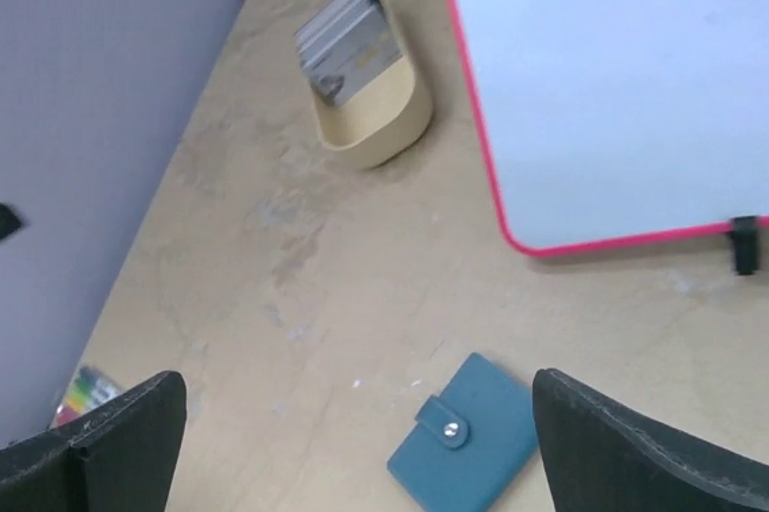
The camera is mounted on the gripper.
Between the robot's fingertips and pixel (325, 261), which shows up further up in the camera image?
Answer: pixel (325, 261)
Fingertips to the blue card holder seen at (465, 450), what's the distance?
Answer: approx. 258mm
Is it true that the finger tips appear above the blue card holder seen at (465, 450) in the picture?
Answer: yes
